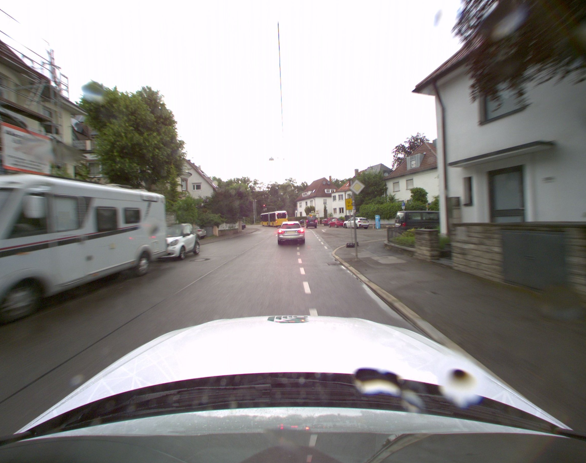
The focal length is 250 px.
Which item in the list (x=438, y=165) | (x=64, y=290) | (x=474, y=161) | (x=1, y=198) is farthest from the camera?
(x=438, y=165)

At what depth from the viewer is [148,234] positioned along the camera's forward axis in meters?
7.74

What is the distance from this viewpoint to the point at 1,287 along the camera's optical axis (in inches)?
144

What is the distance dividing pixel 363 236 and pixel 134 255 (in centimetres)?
1661

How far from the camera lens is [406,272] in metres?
7.08

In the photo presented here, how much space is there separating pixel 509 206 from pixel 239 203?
31895 millimetres

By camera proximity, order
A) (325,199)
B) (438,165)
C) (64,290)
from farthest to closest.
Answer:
(325,199), (438,165), (64,290)

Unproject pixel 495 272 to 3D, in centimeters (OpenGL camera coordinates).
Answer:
(436, -86, -554)

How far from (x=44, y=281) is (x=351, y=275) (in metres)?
6.91

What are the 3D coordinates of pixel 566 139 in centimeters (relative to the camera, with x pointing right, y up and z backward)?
(698, 232, -649)

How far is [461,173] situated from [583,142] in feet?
9.74

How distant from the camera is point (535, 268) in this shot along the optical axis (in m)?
4.58

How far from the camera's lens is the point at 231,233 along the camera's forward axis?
1299 inches

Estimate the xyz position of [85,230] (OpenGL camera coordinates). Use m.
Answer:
(-4.57, 0.02, -5.28)

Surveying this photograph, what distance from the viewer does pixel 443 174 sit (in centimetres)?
966

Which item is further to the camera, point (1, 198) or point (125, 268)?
point (125, 268)

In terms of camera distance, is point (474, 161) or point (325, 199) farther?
point (325, 199)

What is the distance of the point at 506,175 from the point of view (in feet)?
26.1

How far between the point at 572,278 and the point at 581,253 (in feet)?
1.37

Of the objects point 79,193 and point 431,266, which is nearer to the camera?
point 79,193

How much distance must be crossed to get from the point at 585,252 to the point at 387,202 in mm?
34770

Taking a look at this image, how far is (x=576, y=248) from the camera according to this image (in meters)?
3.93

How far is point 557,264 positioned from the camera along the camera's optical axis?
13.8 feet
